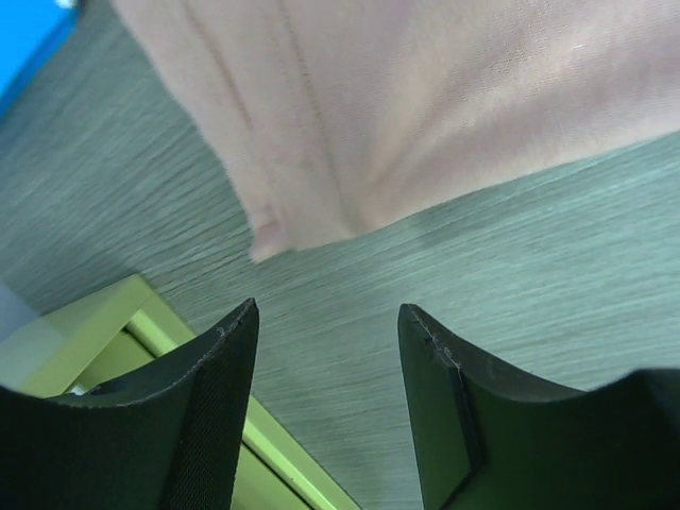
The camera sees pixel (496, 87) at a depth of 5 in.
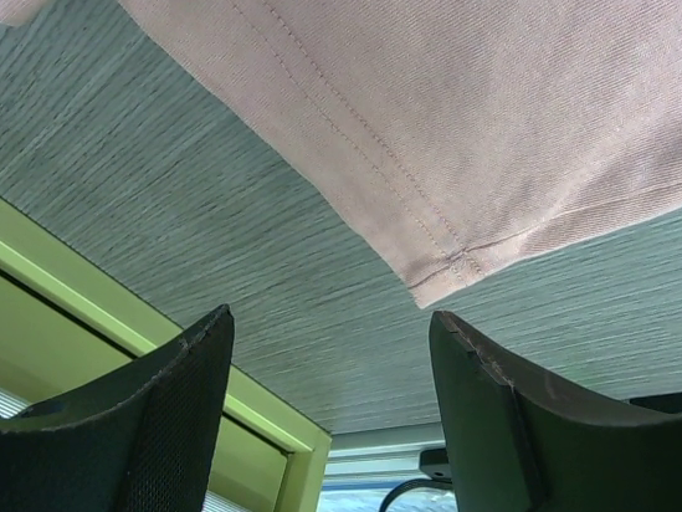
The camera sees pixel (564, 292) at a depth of 7 in.
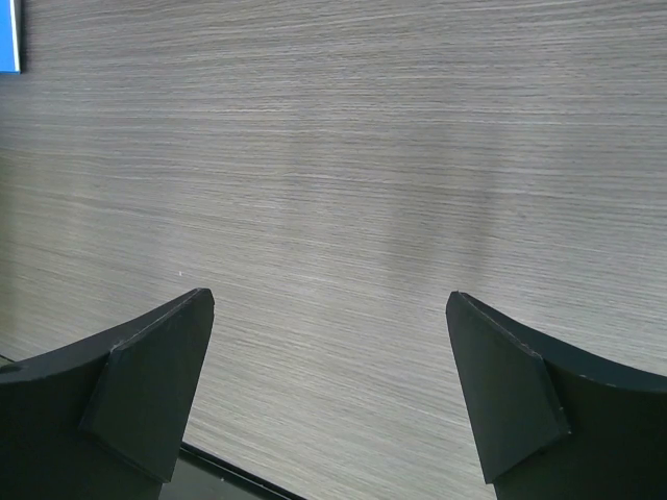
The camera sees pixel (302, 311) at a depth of 14 in.
